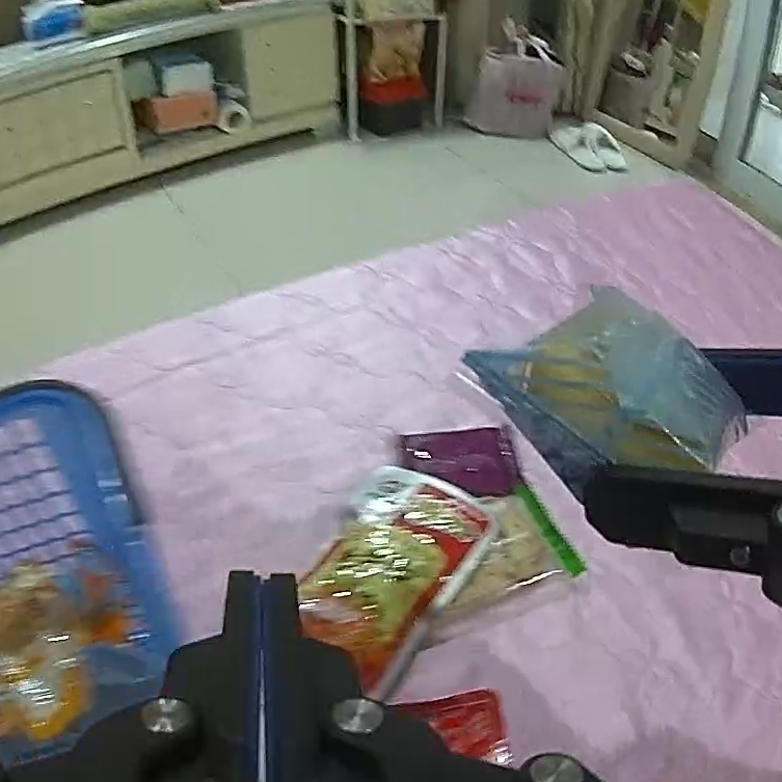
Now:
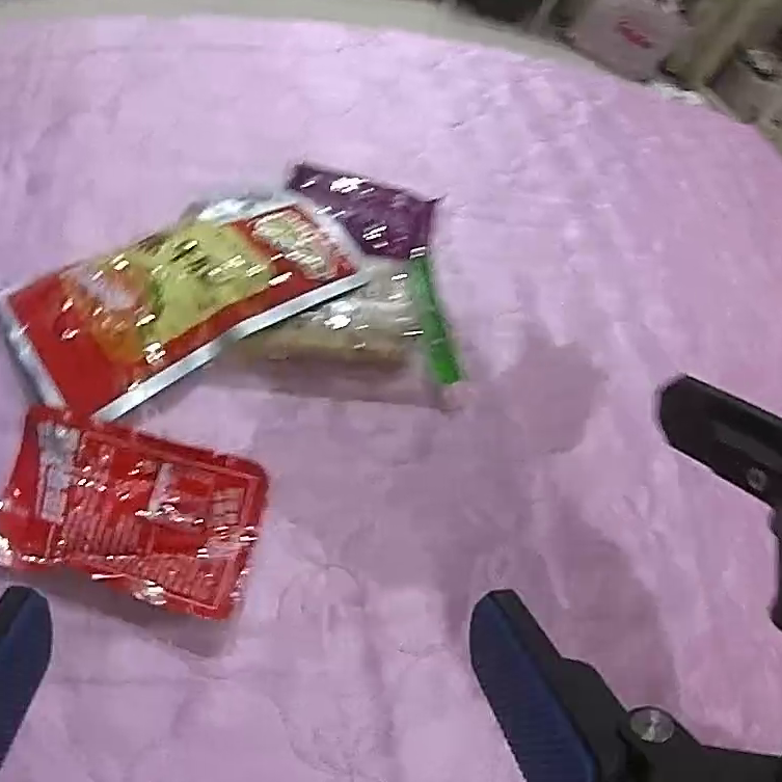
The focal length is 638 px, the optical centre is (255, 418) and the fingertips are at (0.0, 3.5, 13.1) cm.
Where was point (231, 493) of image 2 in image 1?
[478, 716]
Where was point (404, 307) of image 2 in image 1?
[529, 533]
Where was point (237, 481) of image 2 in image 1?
[479, 706]
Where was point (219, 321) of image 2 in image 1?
[420, 603]
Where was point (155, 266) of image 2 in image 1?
[358, 580]
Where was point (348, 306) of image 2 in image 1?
[494, 552]
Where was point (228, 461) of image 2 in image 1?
[467, 696]
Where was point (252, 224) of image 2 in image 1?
[404, 515]
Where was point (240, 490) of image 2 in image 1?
[483, 711]
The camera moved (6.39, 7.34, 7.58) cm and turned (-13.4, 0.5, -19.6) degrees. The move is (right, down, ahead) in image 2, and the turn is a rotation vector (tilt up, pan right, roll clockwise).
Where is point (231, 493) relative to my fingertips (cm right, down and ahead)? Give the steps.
In image 1: (478, 716)
Lens distortion: too large to triangulate
Depth by eye ≈ 19.7 cm
Right of the camera = (x − centre x) × depth ÷ focal length = (231 − 255) × 19.7 ÷ 638 = -0.7 cm
Down from the camera = (y − centre y) × depth ÷ focal length = (493 − 418) × 19.7 ÷ 638 = 2.3 cm
From the fingertips = (right, down, depth) − fingertips = (-0.7, 2.3, 19.7) − (0.0, 3.5, 13.1) = (-0.7, -1.2, 6.6) cm
Between the fingers? no
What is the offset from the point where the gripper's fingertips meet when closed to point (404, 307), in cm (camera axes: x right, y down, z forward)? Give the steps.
In image 1: (529, 533)
Lens distortion: too large to triangulate
Depth by eye ≈ 23.5 cm
Right of the camera ≈ 5.7 cm
Down from the camera ≈ -4.2 cm
From the fingertips = (right, down, depth) − fingertips = (5.7, -4.2, 23.5) − (0.0, 3.5, 13.1) = (5.7, -7.7, 10.4) cm
Between the fingers? no
